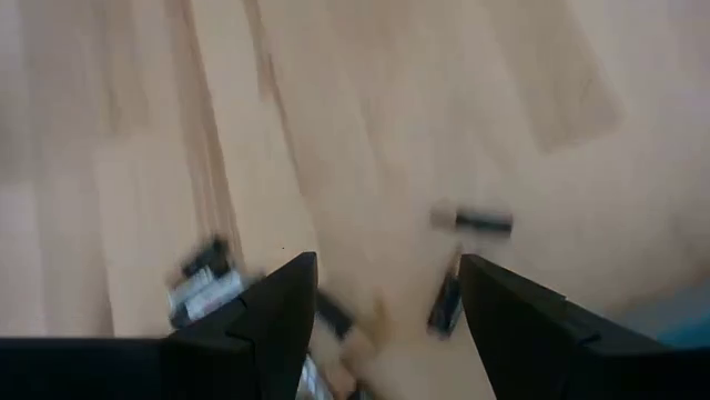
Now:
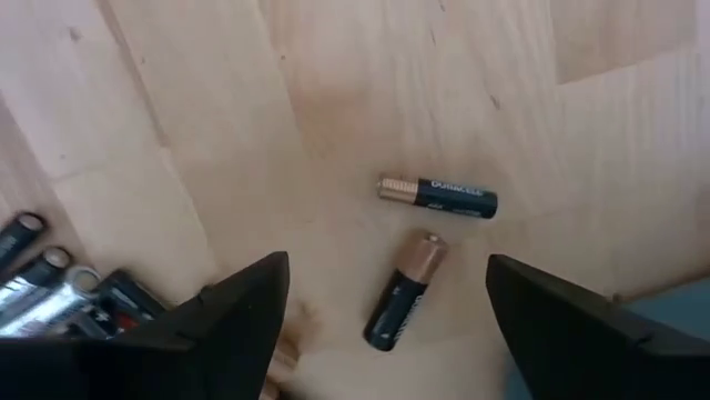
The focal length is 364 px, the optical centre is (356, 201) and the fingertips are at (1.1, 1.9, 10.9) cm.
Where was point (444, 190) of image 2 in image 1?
[474, 213]
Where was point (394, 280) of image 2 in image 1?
[446, 283]
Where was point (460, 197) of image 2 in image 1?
[485, 219]
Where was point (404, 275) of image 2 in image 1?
[453, 279]
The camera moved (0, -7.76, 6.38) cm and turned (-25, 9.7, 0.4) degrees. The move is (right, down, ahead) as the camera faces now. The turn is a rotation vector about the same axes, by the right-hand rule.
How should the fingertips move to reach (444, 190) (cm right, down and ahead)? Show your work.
In image 1: (474, 213)
Lens distortion: small
Corrected for the turn = (474, 213) rotated by (25, -9.7, -0.4) degrees = (414, 48)
Shift in y = 48 - 190 = -142 px
Pixels from centre = 48 - 201 = -153 px
Depth = (focal length × move down - pixels from centre × move ahead) / shift = (364 × (-7.76) - (-153) × 6.38) / (-142) = (-2824.64 - (-976.14)) / (-142) = -1848.5 / (-142) = 13.0 cm
Right of the camera = (x - centre x) × depth / focal length = (444 - 356) × 13.0 / 364 = 3.1 cm
Down from the camera = (y - centre y) × depth / focal length = (190 - 201) × 13.0 / 364 = -0.4 cm
From the fingertips = (right, down, depth) - fingertips = (3.1, -0.4, 13.0) - (1.1, 1.9, 10.9) = (2.0, -2.3, 2.1) cm
Between the fingers? no
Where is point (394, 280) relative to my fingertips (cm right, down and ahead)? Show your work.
In image 1: (446, 283)
Lens distortion: small
Corrected for the turn = (446, 283) rotated by (25, -9.7, -0.4) degrees = (382, 121)
Shift in y = 121 - 280 = -159 px
Pixels from centre = 121 - 201 = -80 px
Depth = (focal length × move down - pixels from centre × move ahead) / shift = (364 × (-7.76) - (-80) × 6.38) / (-159) = (-2824.64 - (-510.4)) / (-159) = -2314.24 / (-159) = 14.6 cm
Right of the camera = (x - centre x) × depth / focal length = (394 - 356) × 14.6 / 364 = 1.5 cm
Down from the camera = (y - centre y) × depth / focal length = (280 - 201) × 14.6 / 364 = 3.2 cm
From the fingertips = (right, down, depth) - fingertips = (1.5, 3.2, 14.6) - (1.1, 1.9, 10.9) = (0.4, 1.3, 3.7) cm
Between the fingers? no
